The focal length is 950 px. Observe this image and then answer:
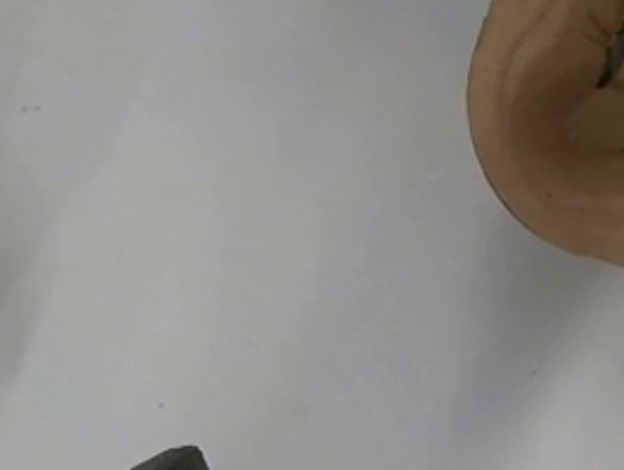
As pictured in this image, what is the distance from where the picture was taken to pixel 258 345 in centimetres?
30.5

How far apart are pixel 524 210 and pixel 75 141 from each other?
0.515 feet

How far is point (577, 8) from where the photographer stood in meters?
0.22

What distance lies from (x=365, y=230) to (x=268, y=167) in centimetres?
3.5

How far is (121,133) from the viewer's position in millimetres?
312

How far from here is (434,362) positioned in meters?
0.29

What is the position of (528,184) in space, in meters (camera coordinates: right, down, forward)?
(0.050, -0.012, 0.218)

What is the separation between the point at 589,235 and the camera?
216mm

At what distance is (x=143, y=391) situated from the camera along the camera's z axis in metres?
0.32

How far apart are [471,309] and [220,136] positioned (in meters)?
0.09

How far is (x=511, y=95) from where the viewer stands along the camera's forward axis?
220 millimetres

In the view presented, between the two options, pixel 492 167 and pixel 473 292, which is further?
pixel 473 292

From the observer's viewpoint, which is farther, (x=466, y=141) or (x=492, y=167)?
(x=466, y=141)

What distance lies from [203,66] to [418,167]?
72 mm

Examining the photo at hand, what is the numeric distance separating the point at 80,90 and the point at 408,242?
11.2cm

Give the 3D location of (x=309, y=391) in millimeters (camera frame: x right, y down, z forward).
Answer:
(-1, 50, 301)

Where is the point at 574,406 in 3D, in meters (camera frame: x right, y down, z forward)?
(0.080, 0.052, 0.279)

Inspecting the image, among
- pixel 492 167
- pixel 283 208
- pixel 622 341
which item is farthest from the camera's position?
pixel 283 208

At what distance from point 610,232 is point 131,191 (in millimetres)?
159

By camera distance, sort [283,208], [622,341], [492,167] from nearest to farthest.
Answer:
[492,167] → [622,341] → [283,208]

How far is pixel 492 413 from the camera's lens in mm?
286

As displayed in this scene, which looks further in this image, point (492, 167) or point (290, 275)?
point (290, 275)

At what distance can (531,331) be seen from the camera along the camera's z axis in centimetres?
28.2
